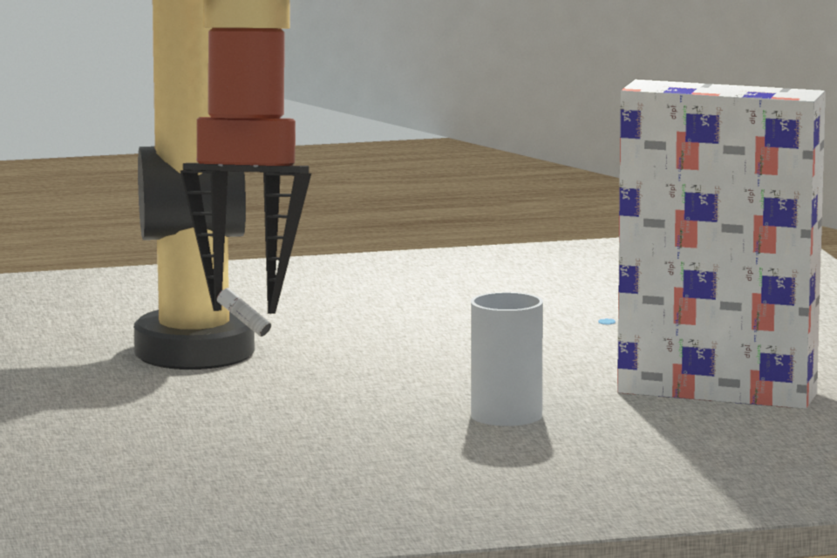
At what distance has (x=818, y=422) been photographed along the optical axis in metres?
3.104

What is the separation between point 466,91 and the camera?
7756 millimetres

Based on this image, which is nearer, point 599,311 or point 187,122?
point 187,122

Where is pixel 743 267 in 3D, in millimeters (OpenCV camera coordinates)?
(302, -11, 3129)

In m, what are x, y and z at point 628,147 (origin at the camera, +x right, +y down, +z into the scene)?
(0.195, -0.122, 3.135)

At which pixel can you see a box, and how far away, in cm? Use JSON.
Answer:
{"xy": [720, 242], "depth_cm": 313.0}

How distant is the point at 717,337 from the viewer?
3.153 m

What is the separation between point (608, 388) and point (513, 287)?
0.388 metres

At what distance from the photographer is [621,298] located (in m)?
3.173

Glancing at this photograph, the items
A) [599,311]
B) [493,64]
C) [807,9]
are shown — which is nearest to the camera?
[599,311]

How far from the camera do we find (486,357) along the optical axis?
3087 millimetres

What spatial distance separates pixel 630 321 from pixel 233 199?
0.404m

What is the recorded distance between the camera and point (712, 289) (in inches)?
123.75

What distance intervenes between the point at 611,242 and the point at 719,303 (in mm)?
630

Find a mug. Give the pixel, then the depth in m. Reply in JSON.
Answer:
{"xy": [506, 358], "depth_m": 3.081}

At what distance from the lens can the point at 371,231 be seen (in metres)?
6.950

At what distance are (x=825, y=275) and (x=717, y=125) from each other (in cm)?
56.1

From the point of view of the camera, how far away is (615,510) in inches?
112.59

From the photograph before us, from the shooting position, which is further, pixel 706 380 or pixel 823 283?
pixel 823 283
